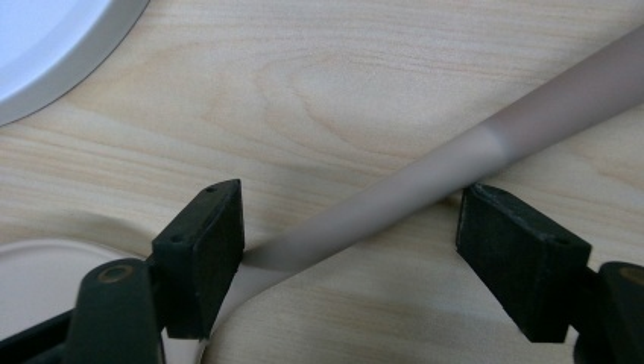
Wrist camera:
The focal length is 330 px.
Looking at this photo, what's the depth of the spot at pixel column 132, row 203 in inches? 4.7
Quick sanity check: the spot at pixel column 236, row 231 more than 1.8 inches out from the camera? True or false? true
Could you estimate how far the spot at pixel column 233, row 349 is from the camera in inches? 4.6
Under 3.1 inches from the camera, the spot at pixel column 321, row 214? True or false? false
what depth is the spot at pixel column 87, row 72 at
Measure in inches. 4.7
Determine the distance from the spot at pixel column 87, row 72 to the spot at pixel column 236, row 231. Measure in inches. 3.5
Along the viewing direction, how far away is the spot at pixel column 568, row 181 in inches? 4.1
